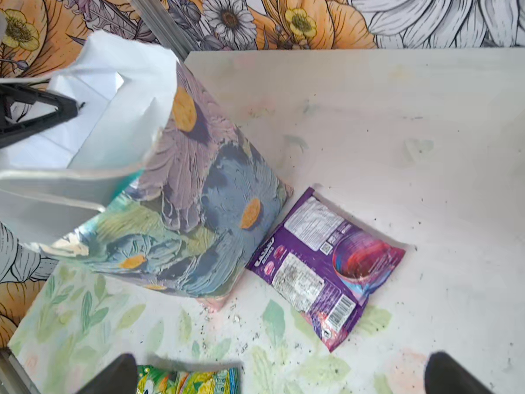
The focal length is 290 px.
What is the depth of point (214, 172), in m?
0.25
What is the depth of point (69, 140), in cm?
29.9
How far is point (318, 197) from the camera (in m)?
0.42
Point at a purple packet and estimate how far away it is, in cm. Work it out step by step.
Position in the image: (320, 259)
Opposite edges: (272, 233), (367, 300)
Apparent size = sqrt((367 - 272)^2 + (300 - 233)^2) = 116 px
Actual size ≈ 13.9 cm
Depth = focal length * actual size / apparent size = 290 * 13.9 / 116 = 34.8 cm
